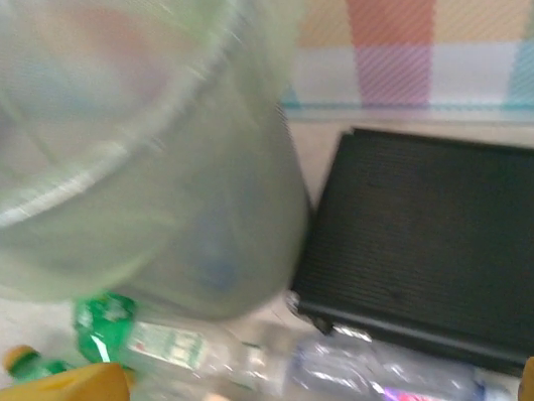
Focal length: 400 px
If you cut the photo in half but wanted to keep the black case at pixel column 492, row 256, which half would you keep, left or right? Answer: right
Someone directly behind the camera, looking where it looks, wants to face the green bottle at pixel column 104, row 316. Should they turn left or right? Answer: left
